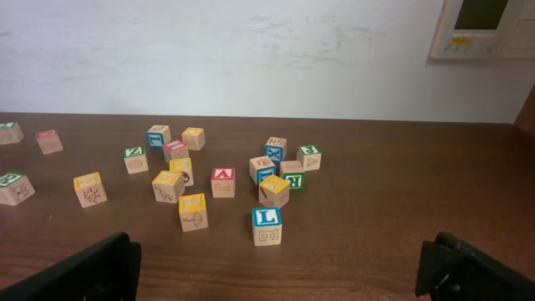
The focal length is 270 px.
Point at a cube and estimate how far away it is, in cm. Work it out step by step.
Position in the image: (17, 189)
Edge pixels: (17, 173), (17, 204)
Size in pixels = 204 - 173 = 31 px
Actual size ≈ 4.2 cm
Depth = focal length * actual size / size in pixels = 270 * 4.2 / 31 = 36.6 cm
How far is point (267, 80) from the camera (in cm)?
59.8
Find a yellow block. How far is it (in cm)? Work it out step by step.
Position in the image: (192, 203)
Edge pixels: (179, 205), (205, 201)
Size in pixels = sqrt((205 - 179)^2 + (205 - 201)^2) = 26 px
Actual size ≈ 3.1 cm
Depth = focal length * actual size / size in pixels = 270 * 3.1 / 26 = 32.2 cm
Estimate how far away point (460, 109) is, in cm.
62.0
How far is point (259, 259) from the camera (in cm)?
29.0
